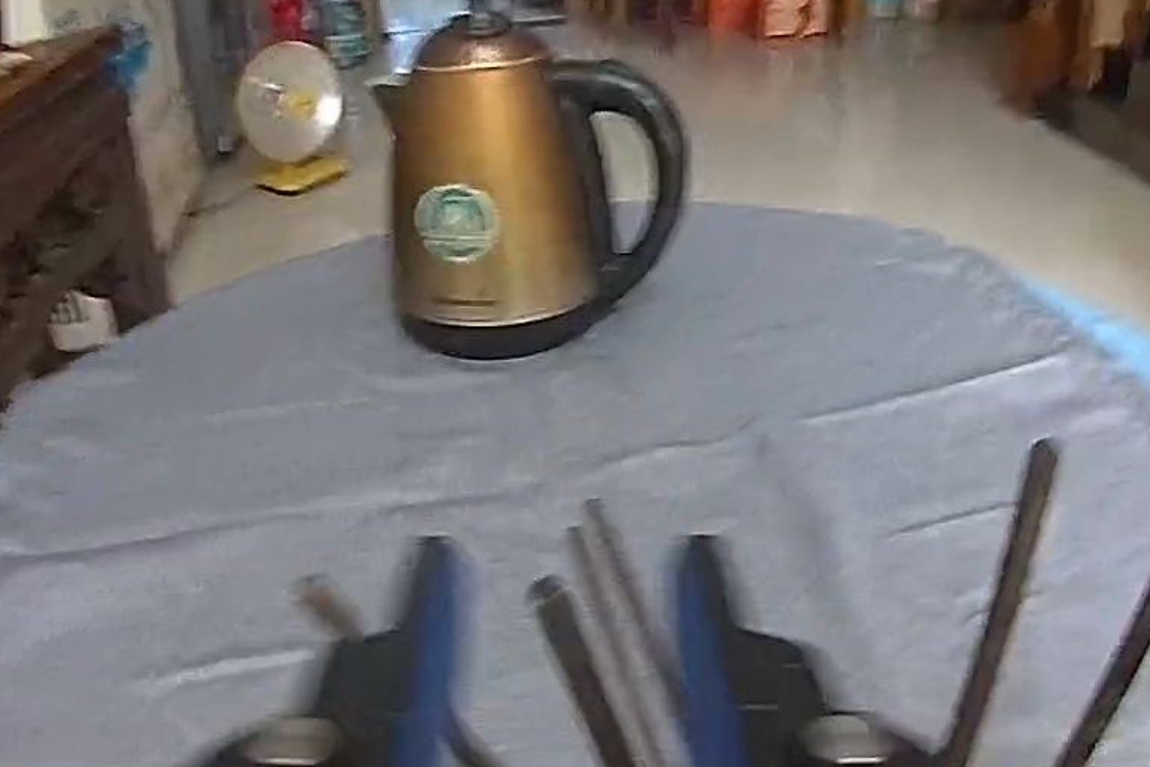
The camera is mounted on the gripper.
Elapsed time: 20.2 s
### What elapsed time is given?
The elapsed time given is 20.2 s.

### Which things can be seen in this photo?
In view are a kettle, a grey tablecloth, several thin sticks, a gripper's two jaws, a round white object on a yellow base, and dark wooden furniture.

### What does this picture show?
A metallic kettle with a black handle stands on a cloth-covered table in a room, with a gripper's blue and black jaws and several thin sticks in the foreground.

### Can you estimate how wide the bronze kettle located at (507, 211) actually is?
About 8.0 inches.

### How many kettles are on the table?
There is one kettle on the table.

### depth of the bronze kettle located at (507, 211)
About 23.8 inches.

